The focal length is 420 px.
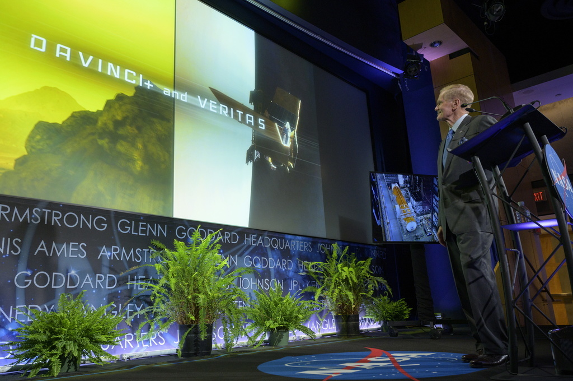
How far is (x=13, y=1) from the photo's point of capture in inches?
112

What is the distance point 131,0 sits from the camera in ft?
11.8

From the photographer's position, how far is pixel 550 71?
6141 mm

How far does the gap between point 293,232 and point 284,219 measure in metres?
0.18

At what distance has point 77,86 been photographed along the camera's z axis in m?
3.04

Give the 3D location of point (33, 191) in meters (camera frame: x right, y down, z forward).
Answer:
(-1.61, 0.01, 2.69)

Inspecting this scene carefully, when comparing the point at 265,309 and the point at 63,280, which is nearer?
the point at 63,280

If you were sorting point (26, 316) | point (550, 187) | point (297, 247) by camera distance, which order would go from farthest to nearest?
1. point (297, 247)
2. point (26, 316)
3. point (550, 187)

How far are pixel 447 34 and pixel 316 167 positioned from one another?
2.34m

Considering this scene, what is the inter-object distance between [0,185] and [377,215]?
11.6 ft

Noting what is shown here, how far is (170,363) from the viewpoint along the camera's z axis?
8.33 feet

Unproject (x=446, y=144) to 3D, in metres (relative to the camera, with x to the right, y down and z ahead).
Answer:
(0.87, -0.25, 2.31)

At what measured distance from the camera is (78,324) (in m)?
2.30

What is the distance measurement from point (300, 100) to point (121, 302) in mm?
3173

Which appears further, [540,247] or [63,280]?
[540,247]

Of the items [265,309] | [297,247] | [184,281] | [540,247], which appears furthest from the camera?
[540,247]

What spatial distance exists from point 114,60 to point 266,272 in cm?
225

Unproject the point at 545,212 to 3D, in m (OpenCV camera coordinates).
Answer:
(4.25, 0.35, 6.94)

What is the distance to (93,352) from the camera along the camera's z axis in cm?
240

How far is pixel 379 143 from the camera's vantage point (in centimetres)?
640

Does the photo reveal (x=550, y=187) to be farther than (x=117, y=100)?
No

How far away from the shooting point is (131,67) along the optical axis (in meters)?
3.44

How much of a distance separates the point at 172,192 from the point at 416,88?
14.8 feet
